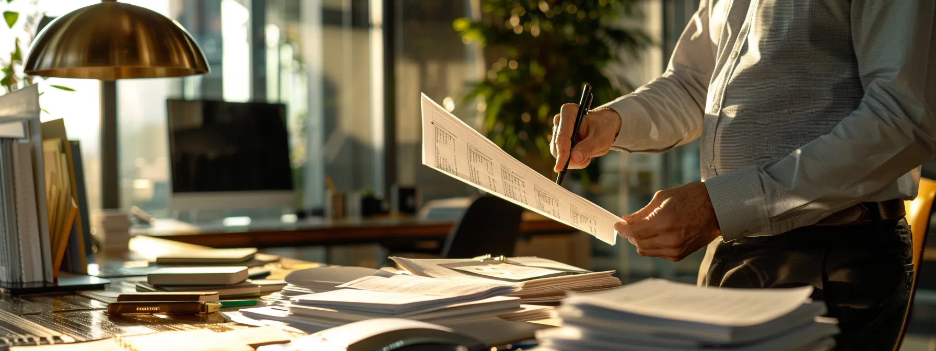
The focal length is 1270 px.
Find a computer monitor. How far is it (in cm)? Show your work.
Location: (229, 155)
Edges: (170, 137), (291, 174)
Size in the image = √((291 − 170)² + (174 − 137)²) = 127 px
True size ≈ 41.5 cm
Depth = focal length × true size / size in the image = 1270 × 41.5 / 127 = 415.0 cm
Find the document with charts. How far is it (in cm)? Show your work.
Location: (504, 174)
Edges: (422, 127), (615, 236)
Size in the image = √((615 − 422)² + (236 − 127)²) = 222 px
True size ≈ 29.1 cm
Depth = focal length × true size / size in the image = 1270 × 29.1 / 222 = 166.5 cm
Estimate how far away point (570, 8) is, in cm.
488.6
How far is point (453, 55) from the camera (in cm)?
585.3
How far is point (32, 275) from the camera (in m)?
2.046
